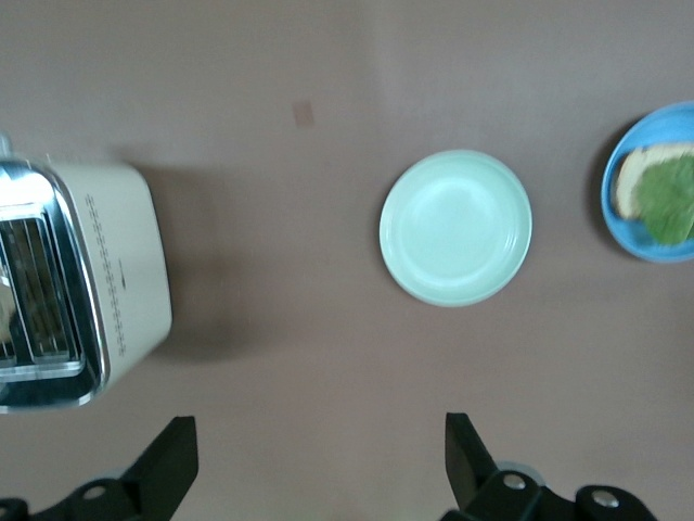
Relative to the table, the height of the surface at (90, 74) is 0 cm.
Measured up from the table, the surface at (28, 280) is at 17 cm.
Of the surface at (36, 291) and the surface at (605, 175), the surface at (605, 175) is lower.
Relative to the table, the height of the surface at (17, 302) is 18 cm.
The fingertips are 42 cm off the table.
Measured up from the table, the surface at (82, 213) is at 16 cm.
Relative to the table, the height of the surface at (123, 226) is 10 cm.
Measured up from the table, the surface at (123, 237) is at 11 cm.
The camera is 57 cm above the table.
